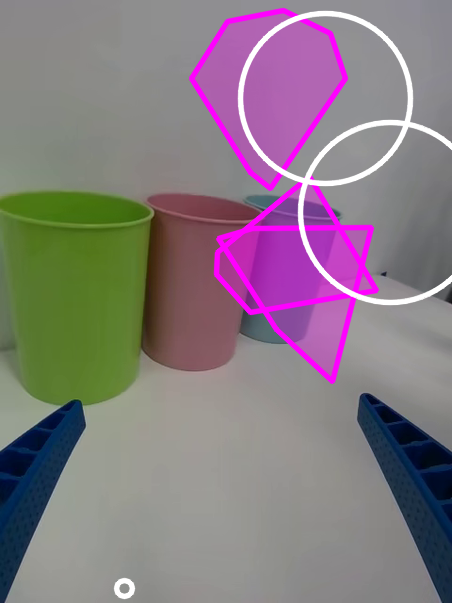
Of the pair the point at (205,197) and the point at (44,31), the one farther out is the point at (205,197).
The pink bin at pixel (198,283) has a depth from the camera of 47.9 cm.
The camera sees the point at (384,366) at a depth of 61.9 cm.
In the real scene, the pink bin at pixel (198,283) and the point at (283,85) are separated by 39.8 cm, point to point.
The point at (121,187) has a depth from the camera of 53.3 cm.
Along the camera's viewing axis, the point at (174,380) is 51.6 cm out.
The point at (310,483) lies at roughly 38.6 cm from the camera.
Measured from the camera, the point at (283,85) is 62.5 cm away.
